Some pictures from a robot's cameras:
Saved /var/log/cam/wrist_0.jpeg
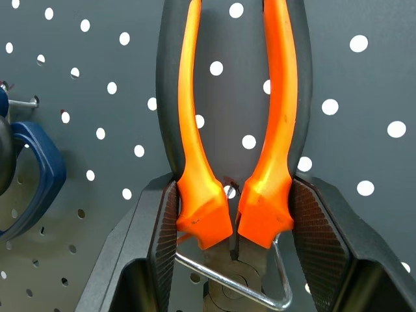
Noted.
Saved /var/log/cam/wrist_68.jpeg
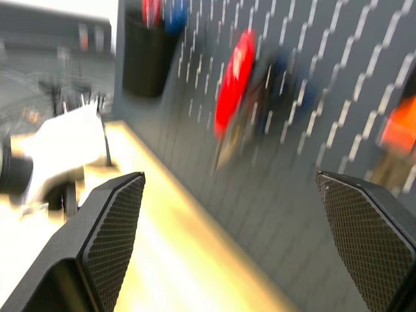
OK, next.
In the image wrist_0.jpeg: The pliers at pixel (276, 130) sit 8.4cm from the camera.
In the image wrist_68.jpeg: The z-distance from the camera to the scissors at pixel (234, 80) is 26.6cm.
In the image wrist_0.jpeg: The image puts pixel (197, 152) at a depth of 8.3cm.
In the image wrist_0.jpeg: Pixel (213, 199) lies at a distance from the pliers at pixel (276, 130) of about 3.1cm.
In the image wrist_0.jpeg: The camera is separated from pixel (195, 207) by 8.4cm.
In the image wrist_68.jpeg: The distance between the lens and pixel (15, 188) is 21.2cm.
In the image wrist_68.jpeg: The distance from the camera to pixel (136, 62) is 32.5cm.
